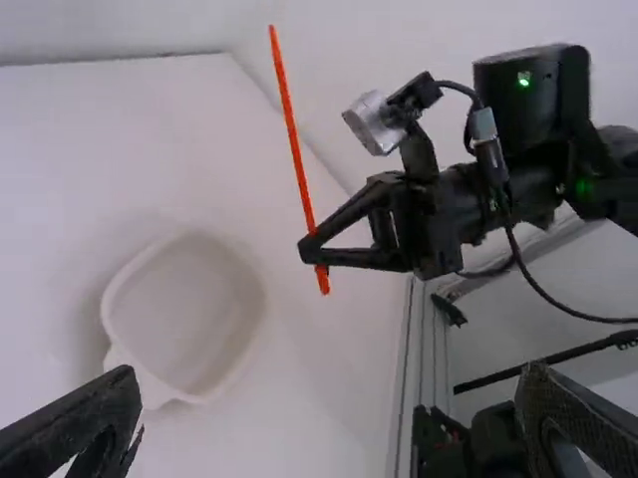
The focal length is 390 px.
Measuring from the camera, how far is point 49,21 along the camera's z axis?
0.437 meters

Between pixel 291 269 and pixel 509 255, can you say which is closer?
pixel 291 269

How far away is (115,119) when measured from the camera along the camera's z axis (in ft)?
1.627

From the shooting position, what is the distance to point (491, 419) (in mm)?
463

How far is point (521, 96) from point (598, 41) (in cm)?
63.4

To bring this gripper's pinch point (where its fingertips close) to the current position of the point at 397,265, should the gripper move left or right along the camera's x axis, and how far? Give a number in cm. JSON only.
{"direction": "right", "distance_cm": 5.0}

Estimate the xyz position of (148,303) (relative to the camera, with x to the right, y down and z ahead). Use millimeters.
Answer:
(-181, 61, 390)

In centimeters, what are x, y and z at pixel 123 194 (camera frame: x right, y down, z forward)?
(-23.3, -5.5, 44.1)

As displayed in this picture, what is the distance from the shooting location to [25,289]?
0.315 m

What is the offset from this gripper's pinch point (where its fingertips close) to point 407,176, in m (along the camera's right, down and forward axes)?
(0.058, -0.083, 0.191)

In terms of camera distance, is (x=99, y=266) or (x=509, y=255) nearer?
(x=99, y=266)

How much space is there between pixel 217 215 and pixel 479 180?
0.375 m

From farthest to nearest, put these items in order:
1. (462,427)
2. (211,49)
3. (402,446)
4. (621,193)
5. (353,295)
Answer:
(211,49), (353,295), (462,427), (402,446), (621,193)

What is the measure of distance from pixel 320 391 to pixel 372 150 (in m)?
0.356

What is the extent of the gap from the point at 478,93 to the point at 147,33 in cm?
54.5

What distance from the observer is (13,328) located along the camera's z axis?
0.966ft

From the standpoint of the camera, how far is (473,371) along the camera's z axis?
1.044 m

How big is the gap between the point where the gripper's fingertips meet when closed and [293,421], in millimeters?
399

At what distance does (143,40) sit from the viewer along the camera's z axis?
60.1cm

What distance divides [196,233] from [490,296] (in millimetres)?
766

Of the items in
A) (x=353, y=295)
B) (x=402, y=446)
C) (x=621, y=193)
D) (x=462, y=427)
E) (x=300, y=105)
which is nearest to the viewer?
(x=621, y=193)

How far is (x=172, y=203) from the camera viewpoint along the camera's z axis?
493 millimetres

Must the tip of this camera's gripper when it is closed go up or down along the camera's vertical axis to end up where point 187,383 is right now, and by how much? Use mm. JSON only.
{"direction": "down", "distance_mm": 102}

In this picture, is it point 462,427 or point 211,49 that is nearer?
point 462,427

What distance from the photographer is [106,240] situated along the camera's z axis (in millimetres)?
394

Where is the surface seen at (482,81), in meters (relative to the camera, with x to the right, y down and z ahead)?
(0.109, -0.113, 0.271)

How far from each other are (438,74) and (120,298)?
0.724m
